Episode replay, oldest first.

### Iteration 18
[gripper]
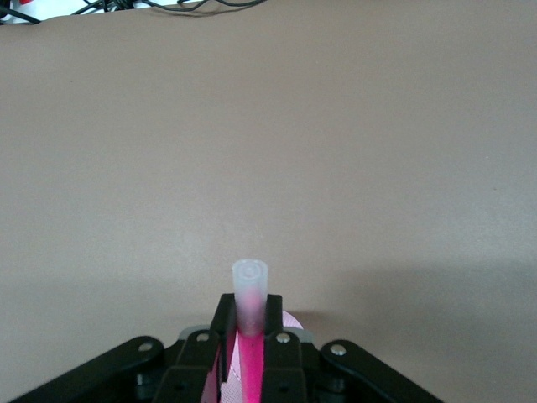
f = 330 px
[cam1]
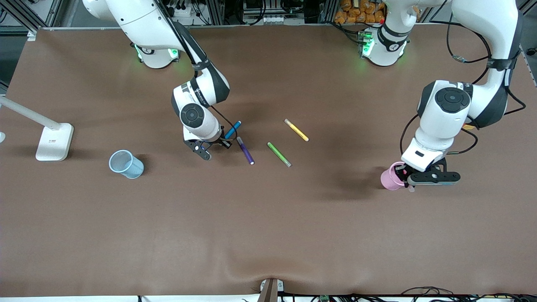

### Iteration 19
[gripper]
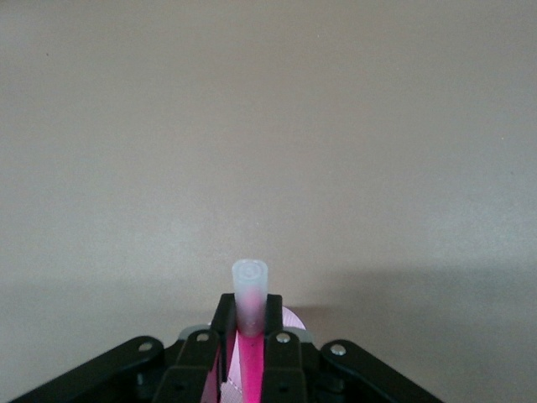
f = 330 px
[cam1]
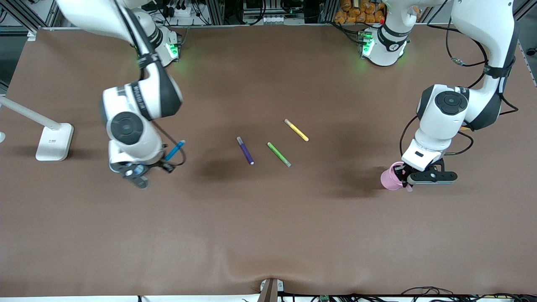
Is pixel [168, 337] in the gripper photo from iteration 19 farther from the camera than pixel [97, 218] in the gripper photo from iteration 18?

Nope.

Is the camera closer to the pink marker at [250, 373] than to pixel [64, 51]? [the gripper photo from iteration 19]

Yep.

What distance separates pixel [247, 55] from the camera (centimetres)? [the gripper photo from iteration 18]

37.6 centimeters.

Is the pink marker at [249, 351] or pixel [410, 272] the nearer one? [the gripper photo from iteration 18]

The pink marker at [249, 351].

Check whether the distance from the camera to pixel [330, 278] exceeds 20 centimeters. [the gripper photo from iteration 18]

Yep.

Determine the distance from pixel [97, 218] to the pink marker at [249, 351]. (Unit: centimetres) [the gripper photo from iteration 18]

28.9 centimeters.

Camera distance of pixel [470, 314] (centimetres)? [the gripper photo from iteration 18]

29.8 centimeters.

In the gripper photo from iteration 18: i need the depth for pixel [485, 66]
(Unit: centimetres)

33.5 centimeters.

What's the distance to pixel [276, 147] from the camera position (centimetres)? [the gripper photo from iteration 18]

35.2 centimeters.

